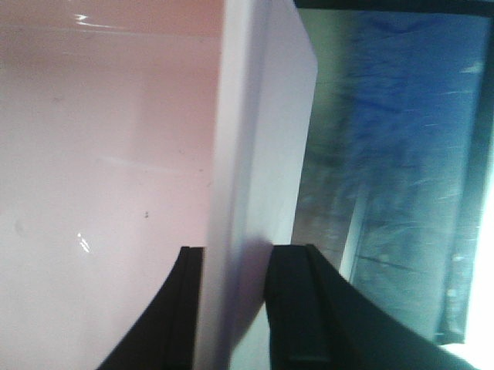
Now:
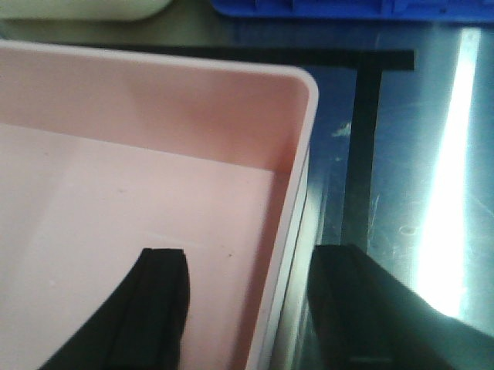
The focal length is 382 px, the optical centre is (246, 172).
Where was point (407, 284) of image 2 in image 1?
out of view
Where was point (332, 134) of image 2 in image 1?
[457, 73]
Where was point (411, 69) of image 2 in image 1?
out of view
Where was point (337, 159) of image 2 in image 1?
[463, 94]
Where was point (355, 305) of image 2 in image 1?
on the gripper
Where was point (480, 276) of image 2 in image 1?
out of view
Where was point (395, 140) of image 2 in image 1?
out of view
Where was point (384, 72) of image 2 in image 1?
out of view
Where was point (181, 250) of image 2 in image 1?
on the gripper
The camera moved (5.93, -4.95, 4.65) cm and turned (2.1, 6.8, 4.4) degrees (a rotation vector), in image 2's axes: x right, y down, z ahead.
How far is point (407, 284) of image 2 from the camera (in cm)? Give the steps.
Same point in image 1: out of view, so can't triangulate
Depth by eye ≈ 22.3 cm
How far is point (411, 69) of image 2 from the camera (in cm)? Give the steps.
Same point in image 1: out of view, so can't triangulate
Depth by eye ≈ 28.5 cm
